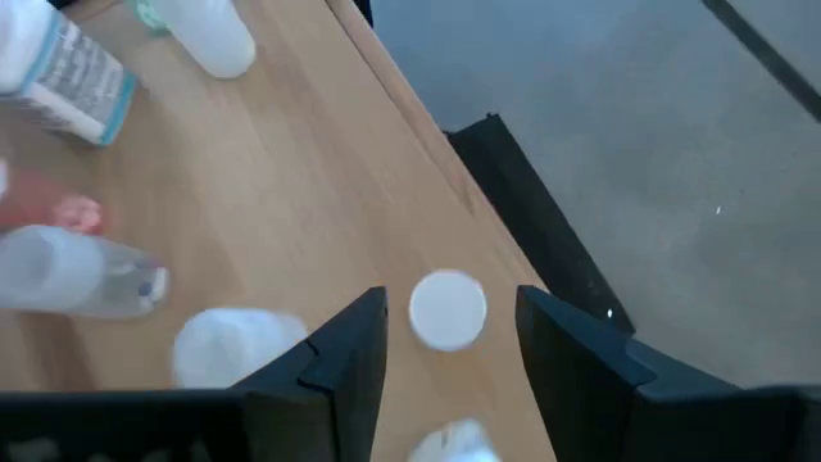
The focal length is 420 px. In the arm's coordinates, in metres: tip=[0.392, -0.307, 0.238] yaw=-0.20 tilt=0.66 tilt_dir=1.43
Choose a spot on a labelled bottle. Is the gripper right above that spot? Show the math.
Labelled bottle: at (64, 69)
Where the gripper would land: (451, 328)
Gap right in the image ≈ -0.180 m
Gap up in the image ≈ 0.116 m
Image right, in the arm's axes = (cos(yaw), sin(yaw)) = (cos(-0.20), sin(-0.20)) = (0.980, -0.199)
Image up, in the arm's axes = (-sin(yaw), cos(yaw)) = (0.199, 0.980)
Move = gap right × image right + gap up × image up = -0.180 × (0.980, -0.199) + 0.116 × (0.199, 0.980) = (-0.153, 0.149) m
New position = tip + move = (0.392, -0.307) + (-0.153, 0.149) = (0.239, -0.158) m
Length of the move = √((-0.153)² + 0.149²) = 0.214 m
Lined up (within 0.02 m)? 0.214 ≥ 0.02, so no
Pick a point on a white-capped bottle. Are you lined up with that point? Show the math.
White-capped bottle: at (448, 308)
Where the gripper would land: (451, 328)
Gap right in the image ≈ -0.002 m
Gap up in the image ≈ 0.010 m
Image right, in the arm's axes = (cos(yaw), sin(yaw)) = (cos(-0.20), sin(-0.20)) = (0.980, -0.199)
Image up, in the arm's axes = (-sin(yaw), cos(yaw)) = (0.199, 0.980)
Move = gap right × image right + gap up × image up = -0.002 × (0.980, -0.199) + 0.010 × (0.199, 0.980) = (0.000, 0.010) m
New position = tip + move = (0.392, -0.307) + (0.000, 0.010) = (0.392, -0.297) m
Length of the move = √(0.000² + 0.010²) = 0.010 m
Lined up (within 0.02 m)? 0.010 < 0.02, so yes
